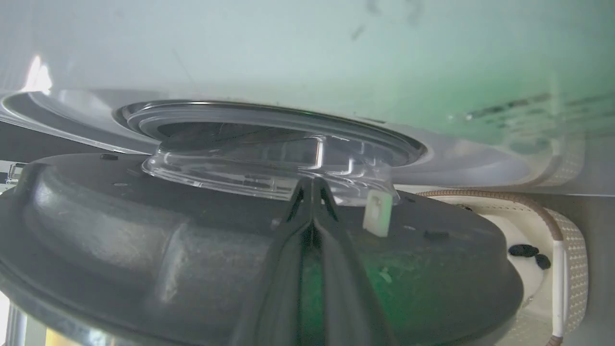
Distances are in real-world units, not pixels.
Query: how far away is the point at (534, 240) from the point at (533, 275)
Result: In the real scene, the point at (533, 275) and the point at (534, 240) are separated by 51 mm, point to point.
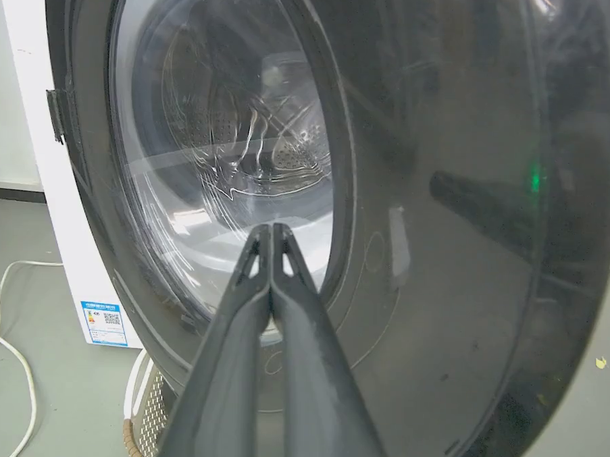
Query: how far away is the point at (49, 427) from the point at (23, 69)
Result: In the real scene, the point at (23, 69) and the point at (49, 427) are separated by 538 mm, point to point.
